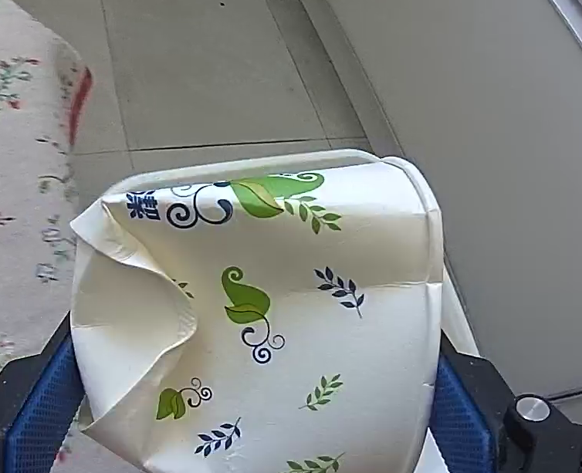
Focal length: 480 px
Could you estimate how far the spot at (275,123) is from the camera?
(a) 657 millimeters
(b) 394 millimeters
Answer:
a
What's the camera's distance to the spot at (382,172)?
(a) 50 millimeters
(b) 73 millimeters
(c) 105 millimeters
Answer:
c
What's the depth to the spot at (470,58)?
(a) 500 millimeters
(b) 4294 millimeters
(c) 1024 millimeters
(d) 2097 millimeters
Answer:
a
